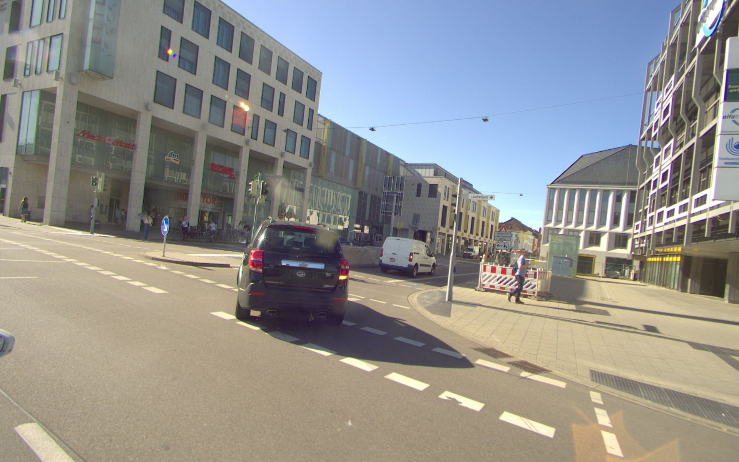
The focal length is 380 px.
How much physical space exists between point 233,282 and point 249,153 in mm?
34079

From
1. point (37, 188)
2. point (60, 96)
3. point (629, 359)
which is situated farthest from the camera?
point (37, 188)

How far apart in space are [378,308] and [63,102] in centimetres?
2891

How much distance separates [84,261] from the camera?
1030cm

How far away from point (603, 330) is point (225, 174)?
3552 centimetres

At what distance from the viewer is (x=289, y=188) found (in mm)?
45301

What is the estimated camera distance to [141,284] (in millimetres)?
8146

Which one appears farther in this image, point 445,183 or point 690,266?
point 445,183

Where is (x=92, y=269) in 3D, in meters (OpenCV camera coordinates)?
(-6.70, 0.65, 9.15)

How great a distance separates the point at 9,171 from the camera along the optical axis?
2849 cm

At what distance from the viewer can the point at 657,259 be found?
3973 cm

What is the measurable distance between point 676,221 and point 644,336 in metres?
15.6

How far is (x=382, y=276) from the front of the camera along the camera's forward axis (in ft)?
56.5

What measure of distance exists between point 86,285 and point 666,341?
40.7ft

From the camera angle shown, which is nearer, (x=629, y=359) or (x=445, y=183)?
(x=629, y=359)

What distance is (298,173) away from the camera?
5111 cm

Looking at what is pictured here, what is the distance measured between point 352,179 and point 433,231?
731 inches

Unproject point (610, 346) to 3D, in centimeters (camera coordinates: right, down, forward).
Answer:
(483, 205, 767)

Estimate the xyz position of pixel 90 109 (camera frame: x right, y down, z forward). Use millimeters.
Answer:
(-22063, -9978, 29866)

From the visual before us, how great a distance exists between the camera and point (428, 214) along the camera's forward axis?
234ft

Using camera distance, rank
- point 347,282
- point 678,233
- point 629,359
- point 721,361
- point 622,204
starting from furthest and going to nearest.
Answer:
1. point 622,204
2. point 678,233
3. point 721,361
4. point 629,359
5. point 347,282

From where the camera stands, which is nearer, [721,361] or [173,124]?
[721,361]

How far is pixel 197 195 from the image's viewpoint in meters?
34.9
